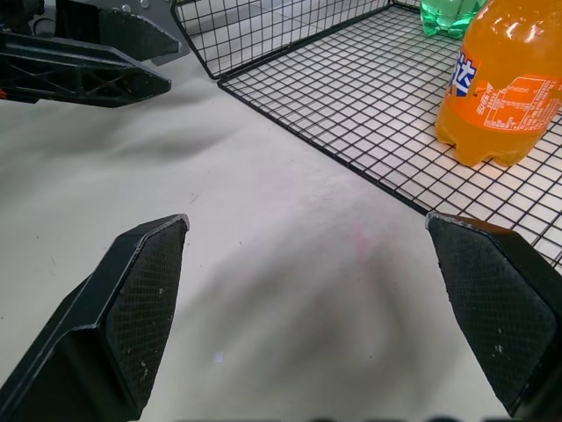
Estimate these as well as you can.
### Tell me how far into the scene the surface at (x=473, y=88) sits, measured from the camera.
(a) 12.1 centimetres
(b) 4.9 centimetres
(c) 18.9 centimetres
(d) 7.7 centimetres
c

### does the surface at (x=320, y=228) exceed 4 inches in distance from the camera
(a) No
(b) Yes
b

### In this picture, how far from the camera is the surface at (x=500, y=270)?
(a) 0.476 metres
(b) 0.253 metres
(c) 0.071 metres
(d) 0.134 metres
c

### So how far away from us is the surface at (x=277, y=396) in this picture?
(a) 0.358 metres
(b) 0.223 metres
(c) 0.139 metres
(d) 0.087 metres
c

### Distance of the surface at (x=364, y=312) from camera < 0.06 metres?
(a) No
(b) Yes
a

